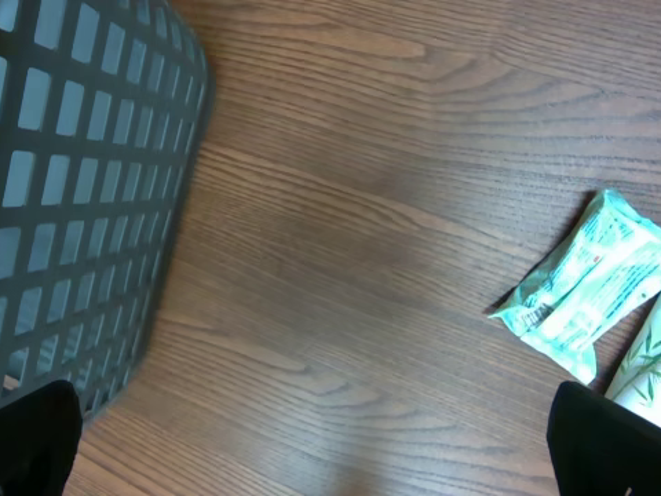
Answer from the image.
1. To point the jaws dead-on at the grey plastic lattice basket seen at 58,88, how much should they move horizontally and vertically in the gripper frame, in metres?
left 0.112 metres; up 0.049 metres
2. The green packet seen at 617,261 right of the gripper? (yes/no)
yes
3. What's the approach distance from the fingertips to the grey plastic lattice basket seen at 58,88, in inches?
5.6 inches
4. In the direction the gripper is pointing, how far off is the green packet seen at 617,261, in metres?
0.201 metres
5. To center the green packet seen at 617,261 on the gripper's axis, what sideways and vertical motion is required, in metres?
right 0.215 metres; down 0.069 metres
